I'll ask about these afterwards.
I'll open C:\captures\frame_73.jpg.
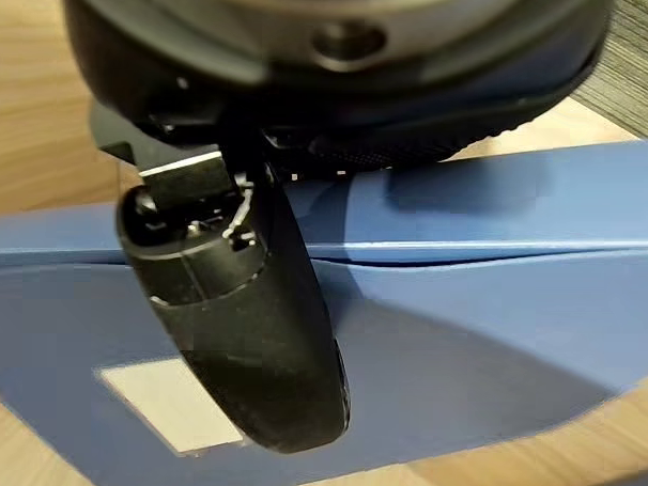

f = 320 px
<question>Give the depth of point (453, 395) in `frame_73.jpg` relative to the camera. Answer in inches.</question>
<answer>5.4</answer>
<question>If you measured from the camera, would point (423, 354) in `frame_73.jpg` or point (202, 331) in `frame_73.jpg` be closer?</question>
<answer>point (202, 331) in `frame_73.jpg`</answer>
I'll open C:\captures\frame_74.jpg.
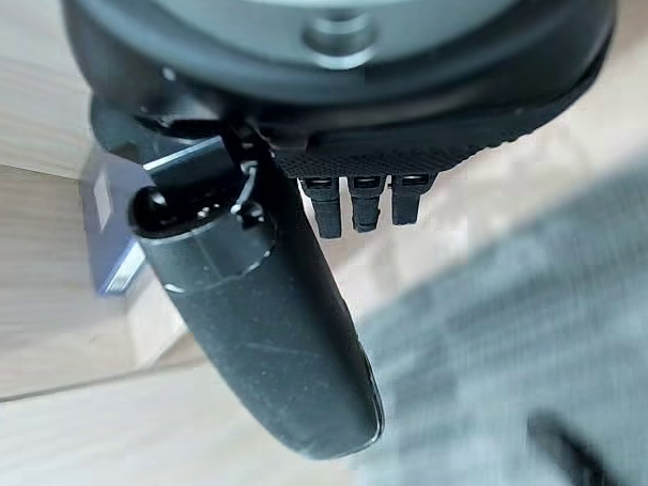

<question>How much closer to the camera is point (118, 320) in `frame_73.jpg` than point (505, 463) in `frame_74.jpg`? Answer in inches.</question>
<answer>16.9</answer>
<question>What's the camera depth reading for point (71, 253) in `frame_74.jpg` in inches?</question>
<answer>17.8</answer>
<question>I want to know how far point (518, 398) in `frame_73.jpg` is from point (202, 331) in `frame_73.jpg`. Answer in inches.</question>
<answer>5.5</answer>
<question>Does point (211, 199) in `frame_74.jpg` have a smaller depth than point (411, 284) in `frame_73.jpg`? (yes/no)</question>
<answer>yes</answer>
